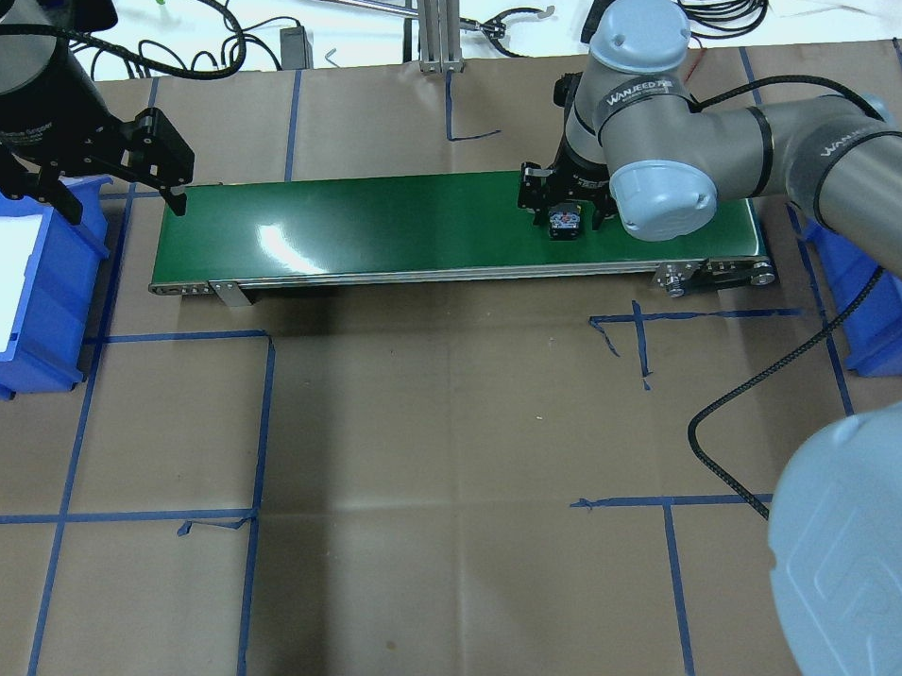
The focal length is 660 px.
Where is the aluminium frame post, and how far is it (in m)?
(438, 17), 0.975 m
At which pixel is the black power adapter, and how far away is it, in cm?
(296, 46), 121.2 cm
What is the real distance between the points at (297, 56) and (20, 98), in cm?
86.2
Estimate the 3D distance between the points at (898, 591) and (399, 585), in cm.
61.0
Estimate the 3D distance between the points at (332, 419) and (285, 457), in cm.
7.4
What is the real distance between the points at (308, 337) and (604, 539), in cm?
45.3
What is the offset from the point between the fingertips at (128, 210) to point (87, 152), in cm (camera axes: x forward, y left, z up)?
-9.0, -1.2, 2.5
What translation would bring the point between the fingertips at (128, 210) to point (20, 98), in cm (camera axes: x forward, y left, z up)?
-15.6, -0.5, 4.1
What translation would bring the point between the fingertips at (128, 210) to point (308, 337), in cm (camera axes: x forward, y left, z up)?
31.7, -9.4, -11.2
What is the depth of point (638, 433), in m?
0.810
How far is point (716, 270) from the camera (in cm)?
84.1
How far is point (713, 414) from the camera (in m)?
0.809
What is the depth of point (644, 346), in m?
0.861
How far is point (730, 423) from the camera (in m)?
0.810
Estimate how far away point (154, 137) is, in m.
0.478
